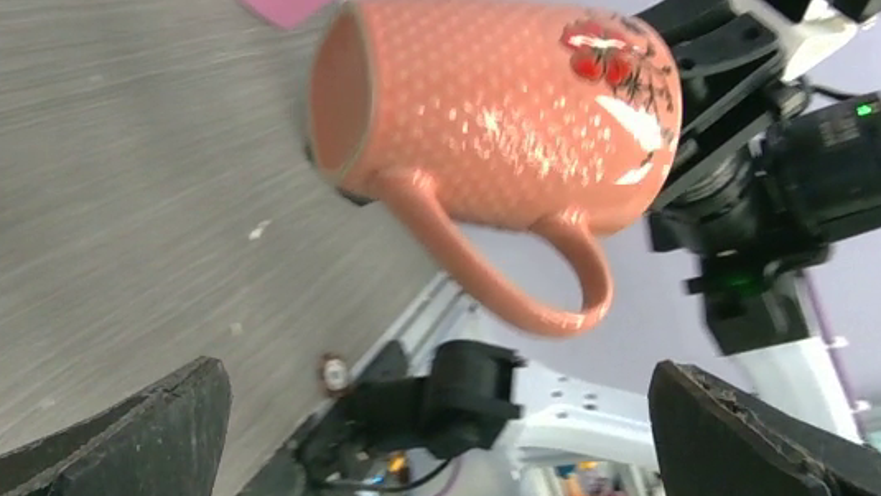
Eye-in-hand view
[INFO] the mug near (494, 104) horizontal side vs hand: right
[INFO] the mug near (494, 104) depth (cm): 20
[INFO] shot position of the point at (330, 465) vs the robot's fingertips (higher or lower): lower
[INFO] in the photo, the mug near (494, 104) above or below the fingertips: above
